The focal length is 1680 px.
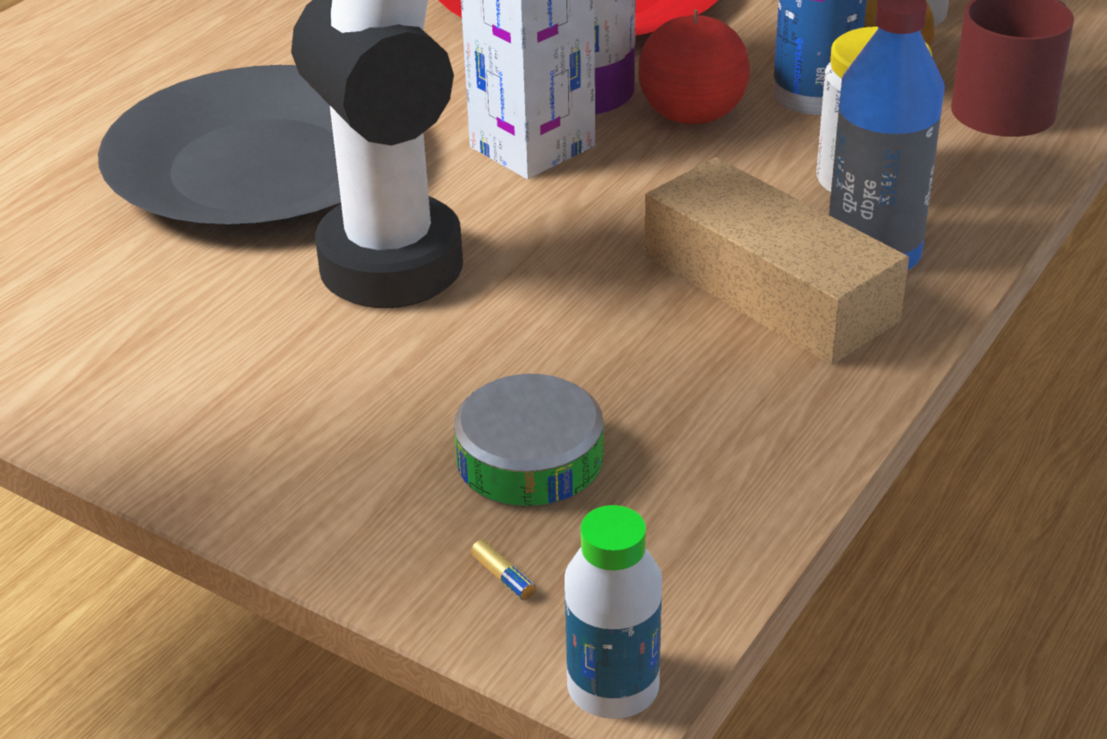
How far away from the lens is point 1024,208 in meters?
1.172

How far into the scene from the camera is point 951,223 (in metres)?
1.158

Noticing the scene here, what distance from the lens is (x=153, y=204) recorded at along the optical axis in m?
1.165

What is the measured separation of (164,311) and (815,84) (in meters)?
0.514

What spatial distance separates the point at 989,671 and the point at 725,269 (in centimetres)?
72.7

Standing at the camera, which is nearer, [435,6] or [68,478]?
[68,478]

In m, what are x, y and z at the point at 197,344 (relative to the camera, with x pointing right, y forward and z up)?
(-0.227, 1.068, 0.016)

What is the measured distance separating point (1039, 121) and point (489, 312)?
45.8 cm

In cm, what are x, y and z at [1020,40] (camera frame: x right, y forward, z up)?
(33.4, 120.0, 23.6)

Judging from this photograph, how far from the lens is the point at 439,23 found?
4.644ft

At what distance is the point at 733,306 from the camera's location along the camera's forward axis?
1.084 metres

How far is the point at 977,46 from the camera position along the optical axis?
122.2 cm

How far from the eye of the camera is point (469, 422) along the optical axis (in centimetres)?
94.6

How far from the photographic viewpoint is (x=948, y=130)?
1.258 metres

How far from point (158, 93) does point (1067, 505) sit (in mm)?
1067

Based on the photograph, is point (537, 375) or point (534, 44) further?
point (534, 44)

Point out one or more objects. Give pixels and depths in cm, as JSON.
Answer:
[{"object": "plate", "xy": [226, 149], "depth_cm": 125.2}, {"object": "battery", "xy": [503, 569], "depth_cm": 88.9}]

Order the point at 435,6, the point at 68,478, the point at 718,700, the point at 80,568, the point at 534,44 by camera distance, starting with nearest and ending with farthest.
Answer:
the point at 718,700 < the point at 68,478 < the point at 534,44 < the point at 435,6 < the point at 80,568
